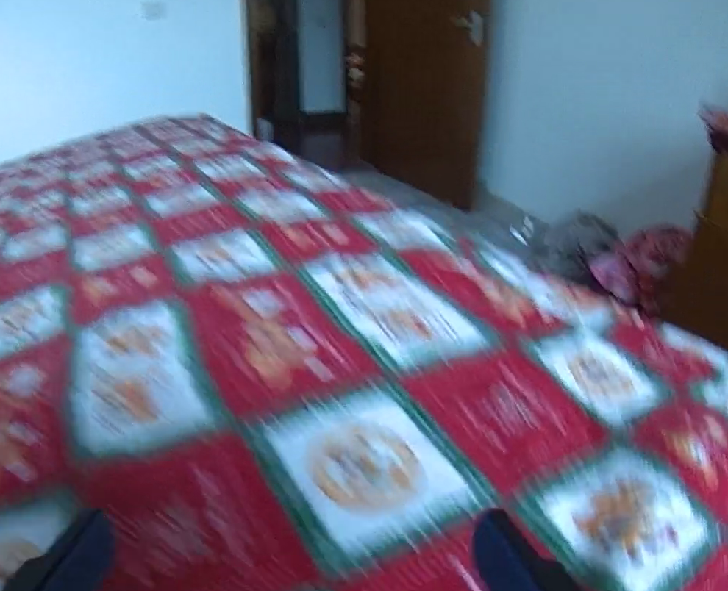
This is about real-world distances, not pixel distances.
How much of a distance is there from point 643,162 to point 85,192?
1665 millimetres

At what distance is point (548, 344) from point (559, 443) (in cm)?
9.6

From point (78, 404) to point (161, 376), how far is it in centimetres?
5.7

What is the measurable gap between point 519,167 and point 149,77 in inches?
67.71

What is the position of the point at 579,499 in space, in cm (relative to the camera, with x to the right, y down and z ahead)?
(11.5, 9.6, 19.5)

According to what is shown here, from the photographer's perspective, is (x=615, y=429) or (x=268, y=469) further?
(x=615, y=429)

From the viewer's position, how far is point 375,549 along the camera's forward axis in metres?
0.172

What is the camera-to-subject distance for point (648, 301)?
42.86 inches

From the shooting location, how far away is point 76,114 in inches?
65.77

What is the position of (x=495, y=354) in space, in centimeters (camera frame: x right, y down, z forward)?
(8.9, 3.7, 29.3)

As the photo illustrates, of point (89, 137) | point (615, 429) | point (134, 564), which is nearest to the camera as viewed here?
point (134, 564)

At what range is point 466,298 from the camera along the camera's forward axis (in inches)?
13.79

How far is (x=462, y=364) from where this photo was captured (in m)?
0.281

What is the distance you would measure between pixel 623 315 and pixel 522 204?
1680 millimetres

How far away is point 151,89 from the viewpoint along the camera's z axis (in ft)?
6.008

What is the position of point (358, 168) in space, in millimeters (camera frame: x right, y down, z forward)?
(-15, -816, 2820)

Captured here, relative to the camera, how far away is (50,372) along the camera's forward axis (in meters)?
0.253

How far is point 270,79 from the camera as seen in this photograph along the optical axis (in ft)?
11.242

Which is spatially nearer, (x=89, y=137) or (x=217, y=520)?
(x=217, y=520)

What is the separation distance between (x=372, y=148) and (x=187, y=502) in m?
2.759

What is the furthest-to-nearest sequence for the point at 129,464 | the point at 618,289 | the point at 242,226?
the point at 618,289 → the point at 242,226 → the point at 129,464

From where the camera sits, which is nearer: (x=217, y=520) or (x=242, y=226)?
(x=217, y=520)

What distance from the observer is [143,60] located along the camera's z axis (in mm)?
1739
